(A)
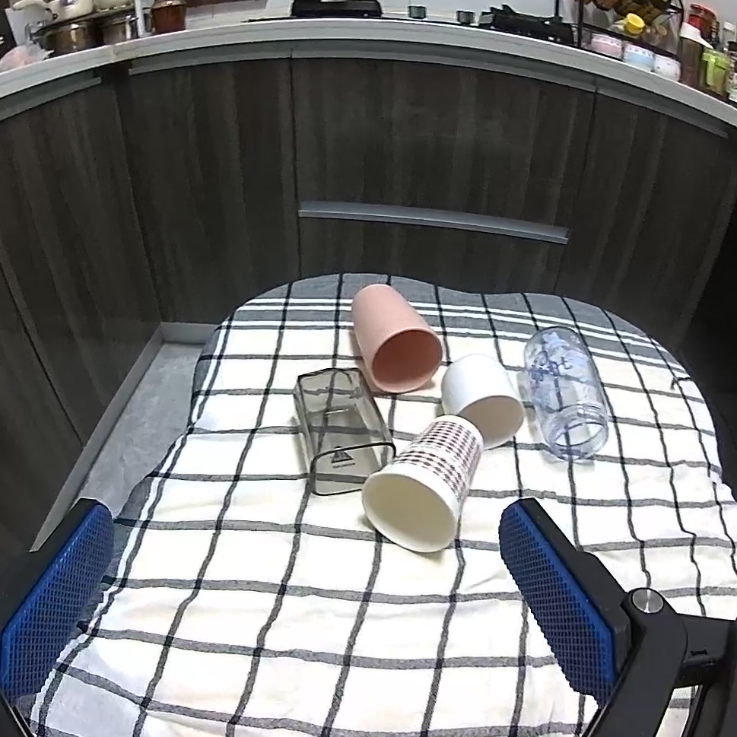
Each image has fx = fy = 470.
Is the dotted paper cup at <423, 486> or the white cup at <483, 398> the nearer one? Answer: the dotted paper cup
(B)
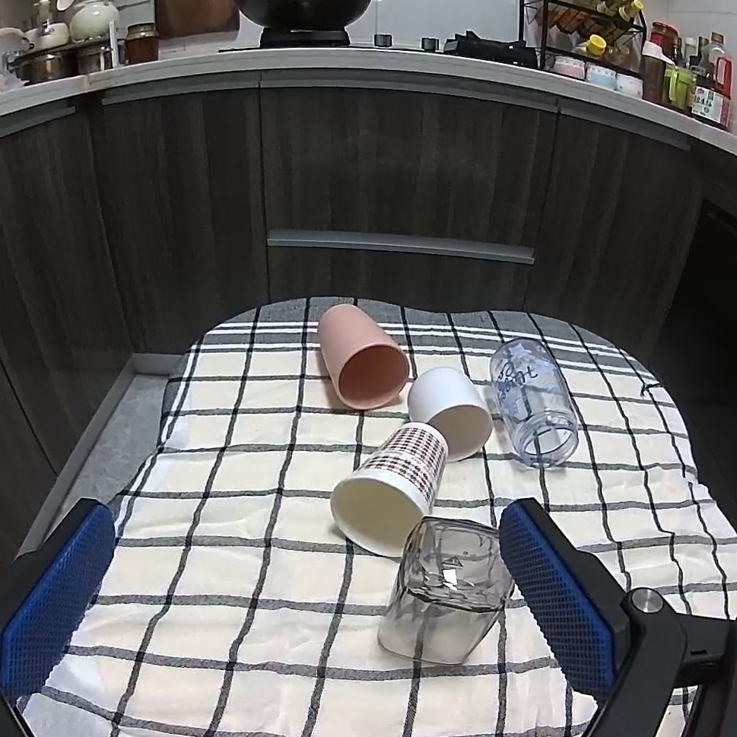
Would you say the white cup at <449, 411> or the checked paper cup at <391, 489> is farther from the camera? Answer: the white cup
